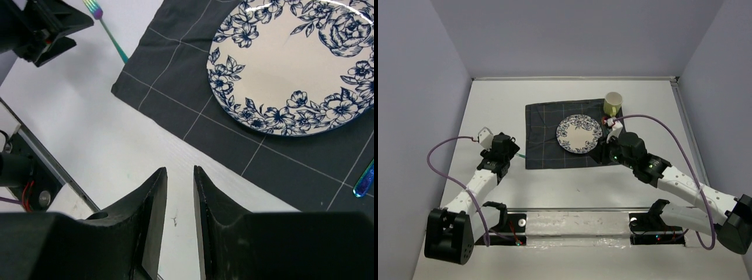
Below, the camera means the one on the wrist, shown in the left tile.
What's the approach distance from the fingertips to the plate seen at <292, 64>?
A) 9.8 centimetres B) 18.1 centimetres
B
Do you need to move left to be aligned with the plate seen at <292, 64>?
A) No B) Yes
A
